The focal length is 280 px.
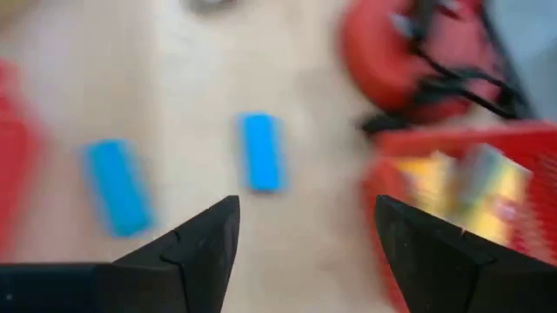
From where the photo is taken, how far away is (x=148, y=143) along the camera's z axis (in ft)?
0.602

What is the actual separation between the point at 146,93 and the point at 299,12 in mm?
150

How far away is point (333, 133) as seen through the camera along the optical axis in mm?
218

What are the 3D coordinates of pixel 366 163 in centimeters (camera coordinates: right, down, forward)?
(6.6, 0.4, 21.6)

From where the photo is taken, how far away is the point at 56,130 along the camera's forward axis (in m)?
0.173

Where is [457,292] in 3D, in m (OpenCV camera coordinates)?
(0.041, 0.031, 0.065)

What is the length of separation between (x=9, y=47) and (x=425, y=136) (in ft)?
0.884

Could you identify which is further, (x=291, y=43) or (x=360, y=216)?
(x=291, y=43)

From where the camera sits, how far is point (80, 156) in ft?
0.562

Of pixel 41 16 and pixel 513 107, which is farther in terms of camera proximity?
pixel 513 107

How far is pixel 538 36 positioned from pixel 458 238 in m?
0.408

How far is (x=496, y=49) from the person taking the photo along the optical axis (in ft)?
0.873

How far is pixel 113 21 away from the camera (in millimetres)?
206

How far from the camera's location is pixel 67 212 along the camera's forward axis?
0.160 metres

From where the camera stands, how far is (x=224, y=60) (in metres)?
0.217

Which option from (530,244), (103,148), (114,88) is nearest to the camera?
(103,148)

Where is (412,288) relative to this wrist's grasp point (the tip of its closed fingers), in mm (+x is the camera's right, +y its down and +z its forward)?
(28, 20, -26)

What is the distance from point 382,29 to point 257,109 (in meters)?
0.124

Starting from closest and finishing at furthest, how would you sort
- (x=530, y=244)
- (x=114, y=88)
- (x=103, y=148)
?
(x=103, y=148), (x=114, y=88), (x=530, y=244)

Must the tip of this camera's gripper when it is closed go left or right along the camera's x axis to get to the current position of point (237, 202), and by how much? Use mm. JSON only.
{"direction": "left", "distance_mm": 26}

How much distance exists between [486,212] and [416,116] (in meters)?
0.077

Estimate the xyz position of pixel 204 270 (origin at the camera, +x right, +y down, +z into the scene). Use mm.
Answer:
(-19, 29, 72)

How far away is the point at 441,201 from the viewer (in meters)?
0.165

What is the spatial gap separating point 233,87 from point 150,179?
0.088 metres

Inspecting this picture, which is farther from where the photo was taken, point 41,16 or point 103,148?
point 41,16

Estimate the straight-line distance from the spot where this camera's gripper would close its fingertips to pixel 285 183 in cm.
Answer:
8.7

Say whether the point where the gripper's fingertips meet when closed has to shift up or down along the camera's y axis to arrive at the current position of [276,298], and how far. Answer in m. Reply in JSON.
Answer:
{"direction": "down", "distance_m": 0.067}
